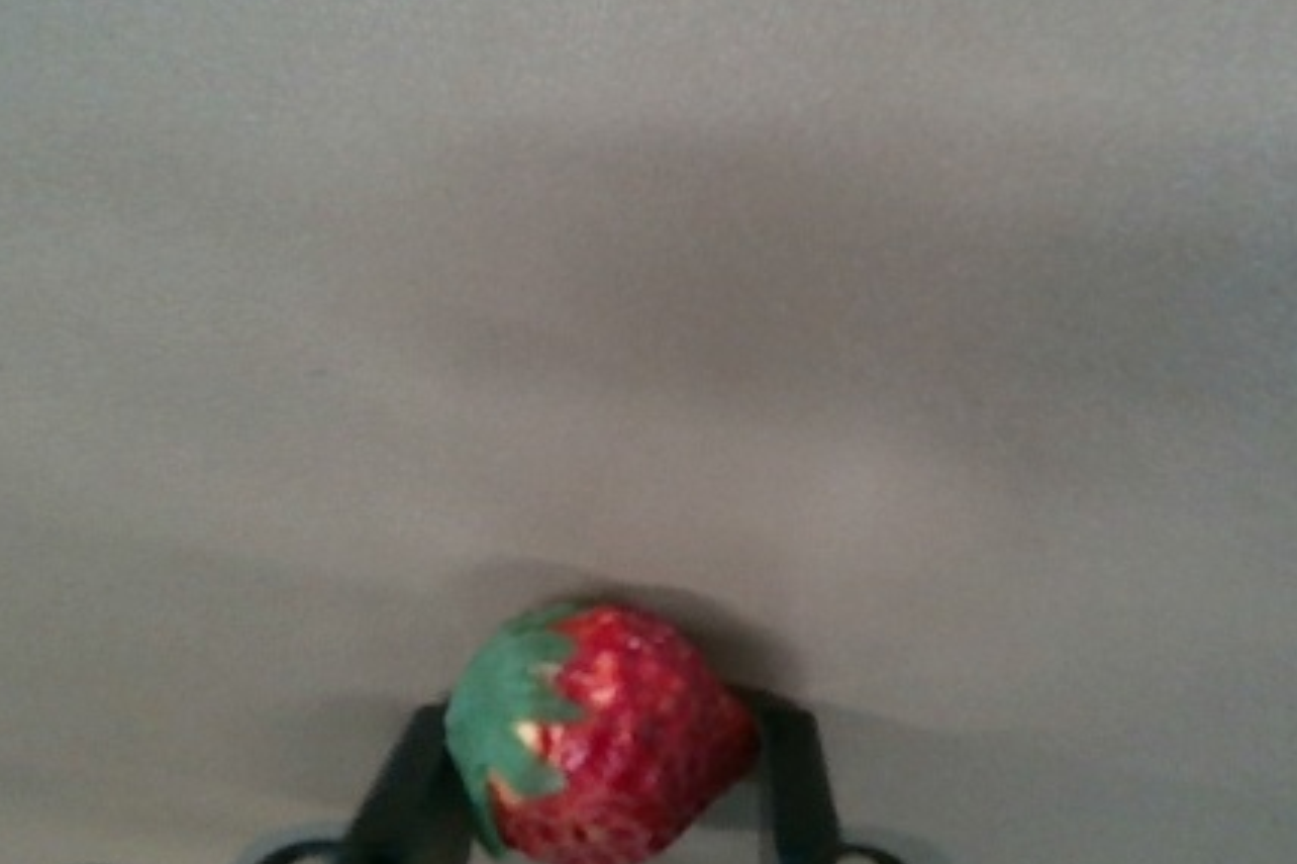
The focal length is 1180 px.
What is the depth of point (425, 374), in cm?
14.5
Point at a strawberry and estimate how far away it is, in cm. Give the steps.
Pixel: (604, 738)
Endpoints: (479, 835), (689, 642)
Size in the image = √((689 − 479)² + (835 − 642)²) = 285 px
Real size ≈ 3.4 cm
Depth = focal length × real size ÷ size in the image = 1180 × 3.4 ÷ 285 = 14.1 cm
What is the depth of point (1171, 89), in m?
0.133
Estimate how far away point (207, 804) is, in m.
0.162
